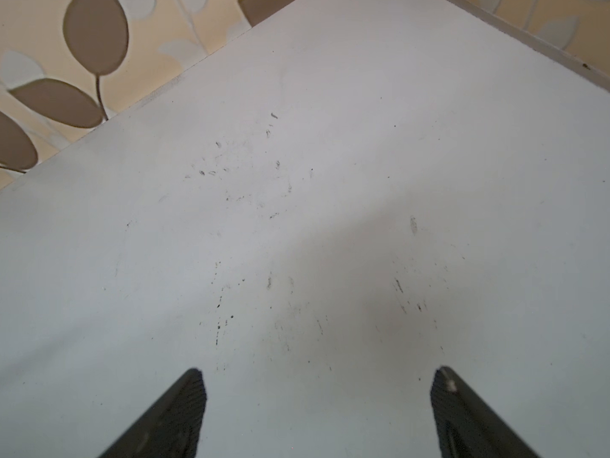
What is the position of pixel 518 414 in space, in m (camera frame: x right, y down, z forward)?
(0.114, 0.092, 0.150)

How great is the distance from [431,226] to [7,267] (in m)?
0.49

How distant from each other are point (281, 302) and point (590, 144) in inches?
9.93

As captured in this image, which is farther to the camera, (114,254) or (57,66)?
(57,66)

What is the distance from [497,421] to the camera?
0.235ft

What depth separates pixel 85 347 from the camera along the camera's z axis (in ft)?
0.88

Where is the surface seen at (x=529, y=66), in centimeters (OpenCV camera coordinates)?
(20.2, -13.6, 24.7)

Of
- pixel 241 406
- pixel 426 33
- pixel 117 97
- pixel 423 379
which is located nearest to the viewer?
pixel 423 379

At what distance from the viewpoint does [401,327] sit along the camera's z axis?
0.19m

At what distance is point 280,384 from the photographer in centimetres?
19.7

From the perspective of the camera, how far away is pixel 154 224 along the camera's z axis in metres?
0.32

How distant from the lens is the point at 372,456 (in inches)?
6.44

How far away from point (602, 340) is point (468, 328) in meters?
0.07

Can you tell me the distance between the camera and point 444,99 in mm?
261

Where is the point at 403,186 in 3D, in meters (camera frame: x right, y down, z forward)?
(0.082, -0.033, 0.234)

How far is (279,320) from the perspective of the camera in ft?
0.71

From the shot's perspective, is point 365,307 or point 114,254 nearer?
point 365,307

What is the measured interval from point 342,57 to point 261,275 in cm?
26.2

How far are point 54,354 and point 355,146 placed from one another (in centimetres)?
33.8

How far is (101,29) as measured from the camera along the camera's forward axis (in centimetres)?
39.7

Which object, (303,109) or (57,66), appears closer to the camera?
(303,109)

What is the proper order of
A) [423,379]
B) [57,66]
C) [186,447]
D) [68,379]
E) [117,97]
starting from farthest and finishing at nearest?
[117,97]
[57,66]
[68,379]
[423,379]
[186,447]

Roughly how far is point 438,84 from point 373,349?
0.24 meters
